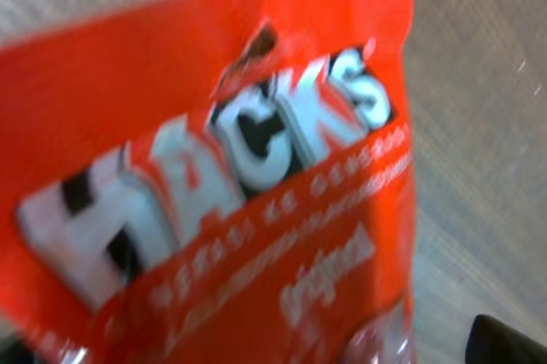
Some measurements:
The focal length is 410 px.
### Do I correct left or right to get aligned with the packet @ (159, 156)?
left

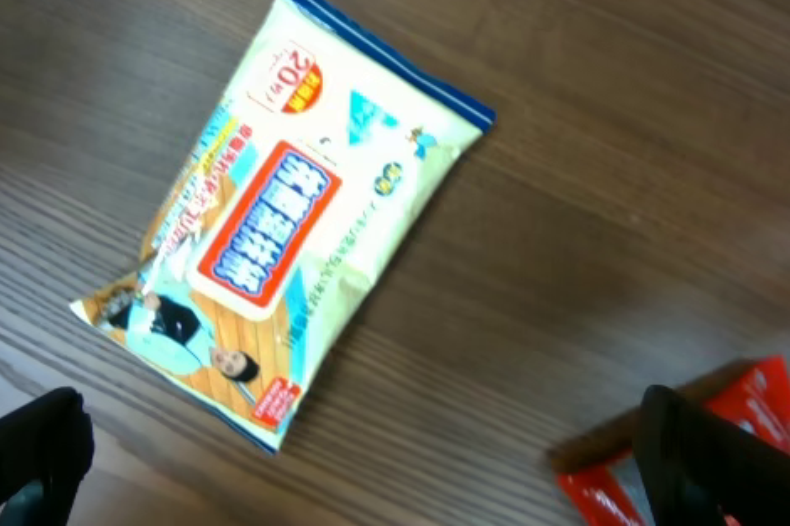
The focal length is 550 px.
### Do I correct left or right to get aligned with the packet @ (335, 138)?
left

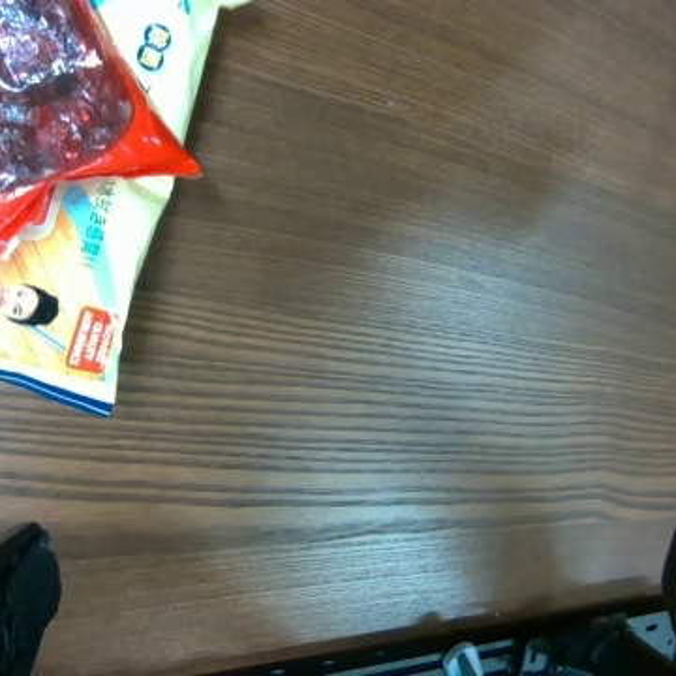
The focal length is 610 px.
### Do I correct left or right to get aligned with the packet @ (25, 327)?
left

